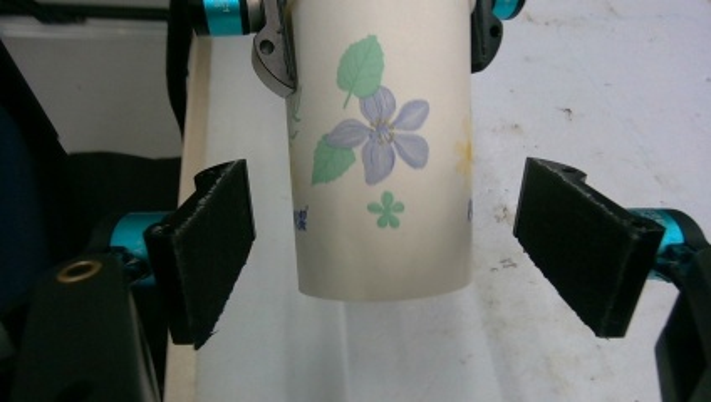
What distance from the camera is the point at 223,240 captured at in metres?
0.085

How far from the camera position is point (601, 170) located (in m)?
0.244

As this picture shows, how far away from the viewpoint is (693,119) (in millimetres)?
282

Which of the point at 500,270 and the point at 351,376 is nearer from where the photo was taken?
the point at 351,376

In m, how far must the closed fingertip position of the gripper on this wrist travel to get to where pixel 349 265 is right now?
0.019

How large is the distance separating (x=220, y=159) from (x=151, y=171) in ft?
0.482

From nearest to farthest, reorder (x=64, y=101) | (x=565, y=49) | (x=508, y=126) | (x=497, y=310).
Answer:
(x=497, y=310), (x=508, y=126), (x=565, y=49), (x=64, y=101)

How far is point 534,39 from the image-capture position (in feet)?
1.045

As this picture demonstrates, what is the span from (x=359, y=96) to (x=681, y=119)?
0.312m

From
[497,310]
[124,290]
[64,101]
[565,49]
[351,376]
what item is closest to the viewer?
[124,290]

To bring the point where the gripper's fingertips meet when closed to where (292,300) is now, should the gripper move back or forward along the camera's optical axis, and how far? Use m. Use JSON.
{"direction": "forward", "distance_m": 0.067}

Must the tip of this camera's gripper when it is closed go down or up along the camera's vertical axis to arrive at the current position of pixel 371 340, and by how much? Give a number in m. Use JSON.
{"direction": "down", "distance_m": 0.060}

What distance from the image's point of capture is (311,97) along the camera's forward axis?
105 millimetres

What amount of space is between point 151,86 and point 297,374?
3.832ft

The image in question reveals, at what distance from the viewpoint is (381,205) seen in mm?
98

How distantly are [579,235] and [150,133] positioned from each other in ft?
3.663

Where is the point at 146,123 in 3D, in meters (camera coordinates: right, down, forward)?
(-0.582, -0.215, 1.009)

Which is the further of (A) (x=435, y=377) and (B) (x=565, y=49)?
(B) (x=565, y=49)

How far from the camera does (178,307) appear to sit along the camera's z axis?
67 millimetres

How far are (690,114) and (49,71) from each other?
144.9 centimetres

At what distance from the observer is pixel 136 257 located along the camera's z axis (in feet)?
0.240

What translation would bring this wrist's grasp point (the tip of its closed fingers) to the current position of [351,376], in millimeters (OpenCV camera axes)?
(-11, 73, 51)

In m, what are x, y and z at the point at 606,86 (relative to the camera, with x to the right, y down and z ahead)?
(0.203, -0.093, 0.294)

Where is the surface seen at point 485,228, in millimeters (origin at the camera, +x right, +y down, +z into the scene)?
(75, 16, 211)

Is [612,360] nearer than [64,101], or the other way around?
[612,360]

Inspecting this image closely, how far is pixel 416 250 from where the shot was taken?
0.330 ft

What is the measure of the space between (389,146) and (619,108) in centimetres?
27.5
